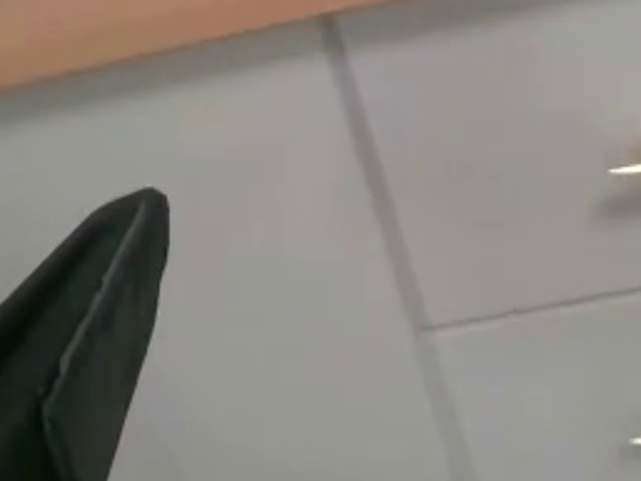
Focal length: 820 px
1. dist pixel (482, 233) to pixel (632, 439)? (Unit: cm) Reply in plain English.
Taking depth into account, pixel (482, 233) and pixel (632, 439) are 21.1 cm apart.
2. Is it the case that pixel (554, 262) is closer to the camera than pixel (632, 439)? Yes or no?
yes
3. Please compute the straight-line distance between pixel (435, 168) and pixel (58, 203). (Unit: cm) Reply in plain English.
The straight-line distance between pixel (435, 168) and pixel (58, 203) is 18.9 cm.
